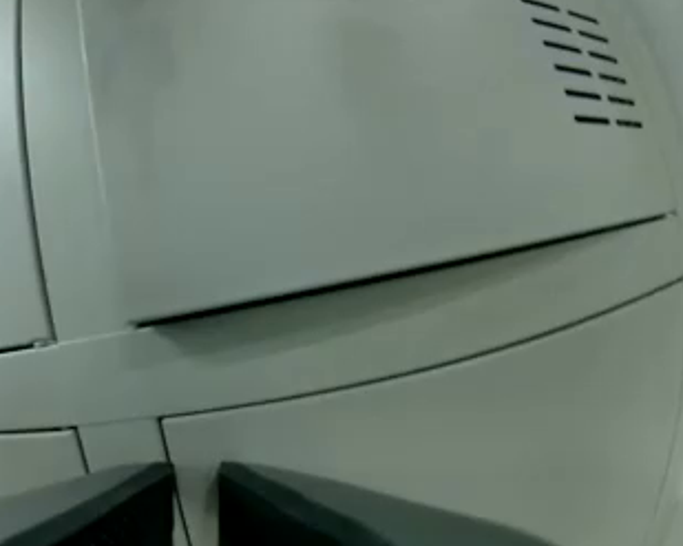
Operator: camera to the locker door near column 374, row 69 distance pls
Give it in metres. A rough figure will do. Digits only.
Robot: 0.10
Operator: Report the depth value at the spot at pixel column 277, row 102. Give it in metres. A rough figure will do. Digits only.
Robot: 0.09
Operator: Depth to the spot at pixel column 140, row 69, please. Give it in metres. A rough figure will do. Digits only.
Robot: 0.08
